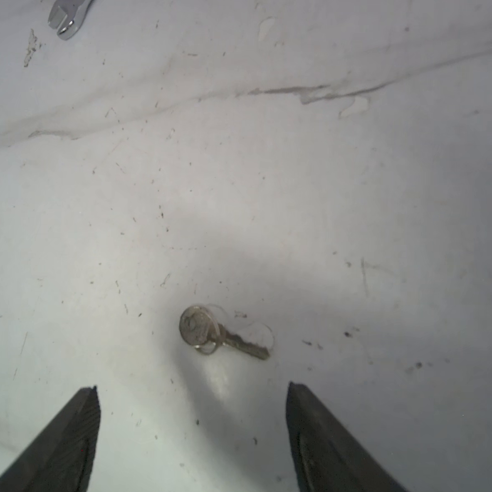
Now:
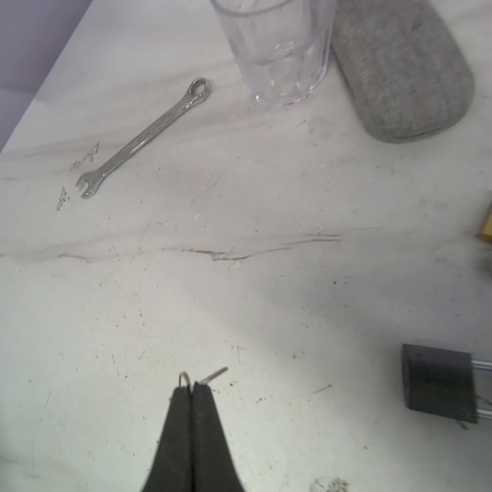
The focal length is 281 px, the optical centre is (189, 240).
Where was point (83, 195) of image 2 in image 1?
[60, 33]
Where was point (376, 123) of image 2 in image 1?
out of view
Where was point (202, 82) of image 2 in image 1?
out of view
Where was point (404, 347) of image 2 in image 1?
out of view
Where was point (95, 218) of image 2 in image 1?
[82, 67]
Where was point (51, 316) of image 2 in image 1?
[24, 224]
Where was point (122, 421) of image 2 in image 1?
[136, 384]
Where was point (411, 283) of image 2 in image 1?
out of view
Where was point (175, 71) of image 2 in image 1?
out of view
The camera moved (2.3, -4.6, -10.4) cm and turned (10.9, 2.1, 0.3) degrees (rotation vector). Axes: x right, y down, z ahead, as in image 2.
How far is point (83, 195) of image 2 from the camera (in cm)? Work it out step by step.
In image 1: (60, 33)
Lens distortion: small, but non-square pixels can throw off triangulation
Estimated depth ≈ 30.8 cm
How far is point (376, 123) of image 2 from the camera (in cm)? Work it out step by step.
In image 1: out of view, so can't triangulate
Estimated depth ≈ 18.4 cm
